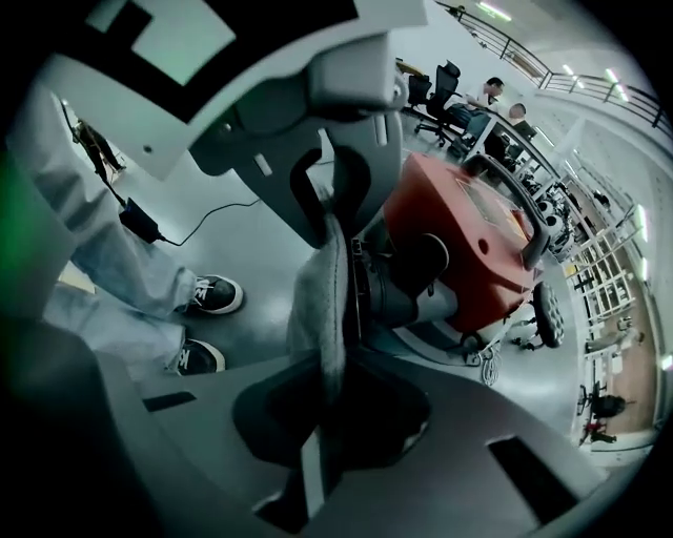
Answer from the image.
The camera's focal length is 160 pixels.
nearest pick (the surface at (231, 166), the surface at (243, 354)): the surface at (231, 166)
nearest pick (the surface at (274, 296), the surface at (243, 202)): the surface at (274, 296)
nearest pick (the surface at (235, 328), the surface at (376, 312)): the surface at (376, 312)
